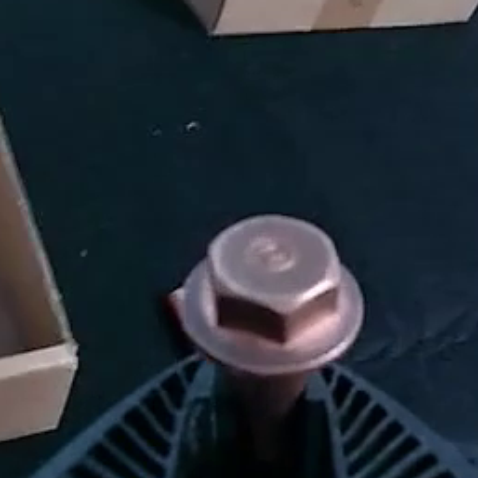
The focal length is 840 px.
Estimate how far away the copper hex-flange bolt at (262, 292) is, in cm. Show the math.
Real span ≈ 2.0 cm
Opposite edges: (213, 243), (331, 361)
Span in the image = √((331 - 213)² + (361 - 243)²) = 167 px
Depth = focal length × real span / span in the image = 840 × 2.0 / 167 = 10.1 cm
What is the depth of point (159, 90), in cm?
41.7
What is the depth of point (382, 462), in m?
0.097
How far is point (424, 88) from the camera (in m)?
0.494
